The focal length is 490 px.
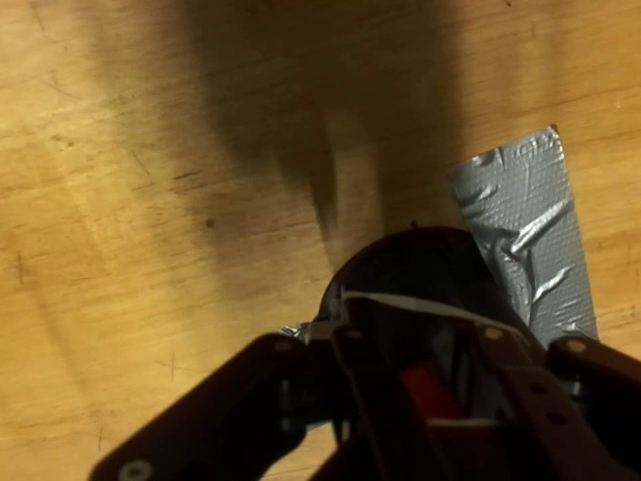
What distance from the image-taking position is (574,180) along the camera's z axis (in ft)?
0.726

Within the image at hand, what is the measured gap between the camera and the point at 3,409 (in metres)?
0.259

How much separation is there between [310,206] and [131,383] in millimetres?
137

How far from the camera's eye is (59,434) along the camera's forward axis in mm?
269

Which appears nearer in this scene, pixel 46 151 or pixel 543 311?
pixel 46 151

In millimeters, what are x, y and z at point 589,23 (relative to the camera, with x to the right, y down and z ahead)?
(103, -83, 192)

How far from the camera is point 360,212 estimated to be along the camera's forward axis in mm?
222

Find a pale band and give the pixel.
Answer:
(411, 304)

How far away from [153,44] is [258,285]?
0.114 metres

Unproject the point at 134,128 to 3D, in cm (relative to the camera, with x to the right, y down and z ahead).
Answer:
(-7.6, -4.6, 19.8)

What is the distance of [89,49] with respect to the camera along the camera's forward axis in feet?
0.601

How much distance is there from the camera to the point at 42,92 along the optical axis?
189 millimetres

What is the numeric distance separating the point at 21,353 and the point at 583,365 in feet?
0.819

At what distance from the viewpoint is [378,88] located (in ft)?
0.649

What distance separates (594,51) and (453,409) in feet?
0.502

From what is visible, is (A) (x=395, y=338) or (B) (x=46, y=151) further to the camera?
(B) (x=46, y=151)

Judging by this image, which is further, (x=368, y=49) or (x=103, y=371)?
(x=103, y=371)

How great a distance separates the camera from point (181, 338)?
246 millimetres
